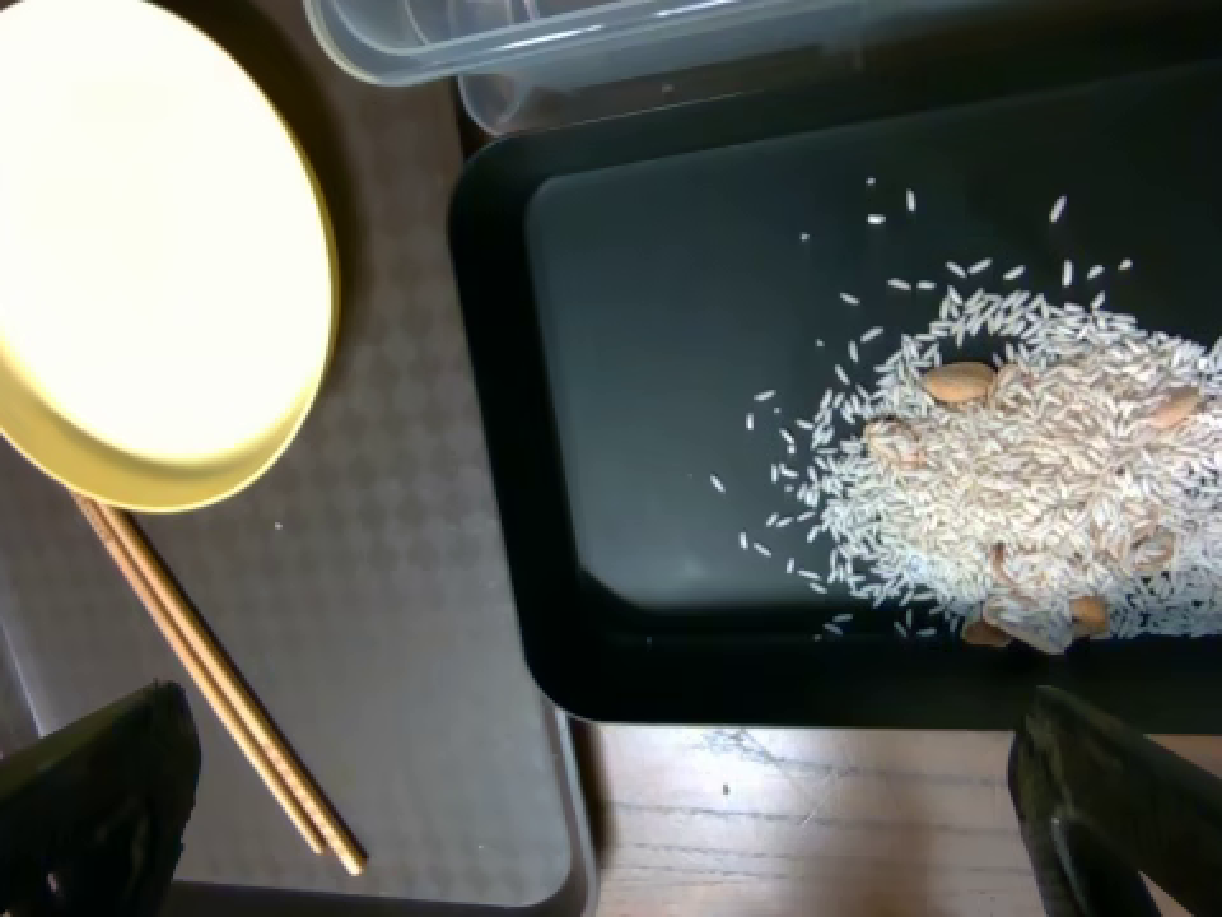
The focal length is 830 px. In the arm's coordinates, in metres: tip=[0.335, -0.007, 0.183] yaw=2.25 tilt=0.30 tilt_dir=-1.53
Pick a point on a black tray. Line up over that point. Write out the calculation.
Black tray: at (647, 291)
Going straight down, the gripper lands at: (737, 423)
Offset right in the image ≈ -0.031 m
Offset up in the image ≈ 0.043 m
Image right, in the arm's axes = (cos(yaw), sin(yaw)) = (cos(2.25), sin(2.25)) = (-0.628, 0.778)
Image up, in the arm's axes = (-sin(yaw), cos(yaw)) = (-0.778, -0.628)
Move = offset right × image right + offset up × image up = -0.031 × (-0.628, 0.778) + 0.043 × (-0.778, -0.628) = (-0.014, -0.051) m
Target = tip + move = (0.335, -0.007) + (-0.014, -0.051) = (0.321, -0.058) m
Length of the move = √((-0.014)² + (-0.051)²) = 0.053 m
Lined up already (within 0.02 m)? 0.053 ≥ 0.02, so no
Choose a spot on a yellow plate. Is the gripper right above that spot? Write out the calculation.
Yellow plate: at (123, 240)
Going straight down, the gripper lands at: (737, 423)
Offset right in the image ≈ -0.236 m
Offset up in the image ≈ 0.058 m
Image right, in the arm's axes = (cos(yaw), sin(yaw)) = (cos(2.25), sin(2.25)) = (-0.628, 0.778)
Image up, in the arm's axes = (-sin(yaw), cos(yaw)) = (-0.778, -0.628)
Move = offset right × image right + offset up × image up = -0.236 × (-0.628, 0.778) + 0.058 × (-0.778, -0.628) = (0.103, -0.220) m
Target = tip + move = (0.335, -0.007) + (0.103, -0.220) = (0.438, -0.227) m
Length of the move = √(0.103² + (-0.220)²) = 0.243 m
Lined up (within 0.02 m)? 0.243 ≥ 0.02, so no
